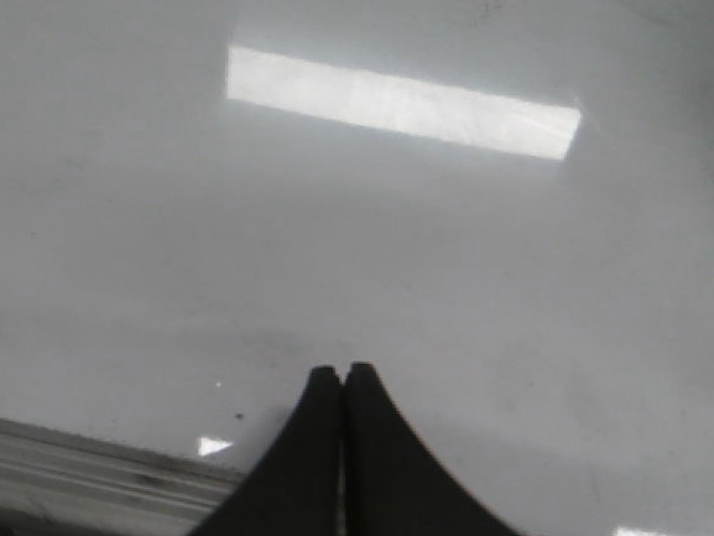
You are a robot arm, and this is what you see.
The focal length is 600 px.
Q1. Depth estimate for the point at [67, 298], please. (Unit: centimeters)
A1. 15.7cm

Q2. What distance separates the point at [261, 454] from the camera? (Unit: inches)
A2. 6.2in

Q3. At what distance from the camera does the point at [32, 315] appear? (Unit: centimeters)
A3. 15.5cm

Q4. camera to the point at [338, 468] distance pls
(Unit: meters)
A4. 0.083m

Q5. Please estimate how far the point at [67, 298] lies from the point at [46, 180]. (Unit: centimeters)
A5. 3.3cm

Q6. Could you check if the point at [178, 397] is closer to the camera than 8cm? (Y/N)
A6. N

